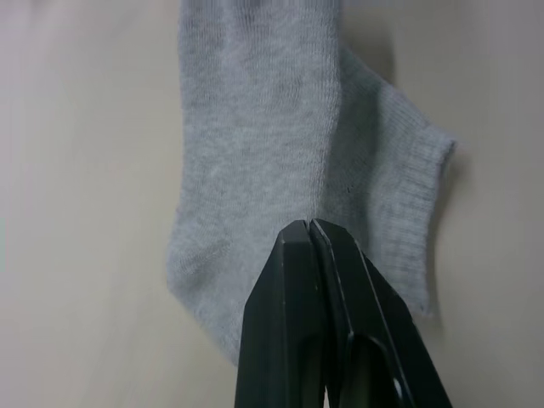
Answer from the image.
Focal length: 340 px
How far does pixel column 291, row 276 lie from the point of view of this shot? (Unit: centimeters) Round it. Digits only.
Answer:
7
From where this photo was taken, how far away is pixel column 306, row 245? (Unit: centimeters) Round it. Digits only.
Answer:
7
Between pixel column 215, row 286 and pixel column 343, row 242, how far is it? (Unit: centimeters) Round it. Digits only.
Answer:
8
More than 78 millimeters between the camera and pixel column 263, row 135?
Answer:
yes
